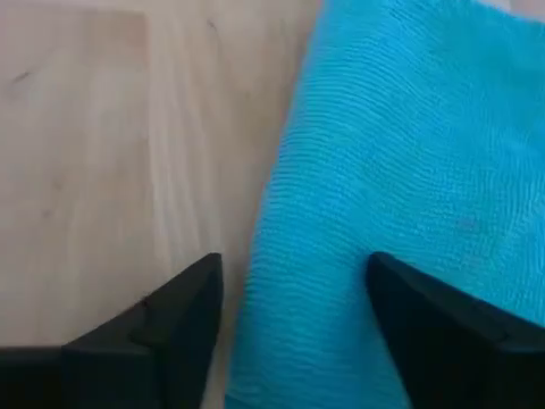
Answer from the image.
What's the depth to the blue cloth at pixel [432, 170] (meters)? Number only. 0.127
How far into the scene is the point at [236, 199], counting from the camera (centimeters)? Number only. 11.1
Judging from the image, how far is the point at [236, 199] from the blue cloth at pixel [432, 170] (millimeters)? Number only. 68
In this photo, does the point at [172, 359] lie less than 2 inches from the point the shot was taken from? no
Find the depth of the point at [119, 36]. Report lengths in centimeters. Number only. 11.4
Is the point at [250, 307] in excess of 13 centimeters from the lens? no
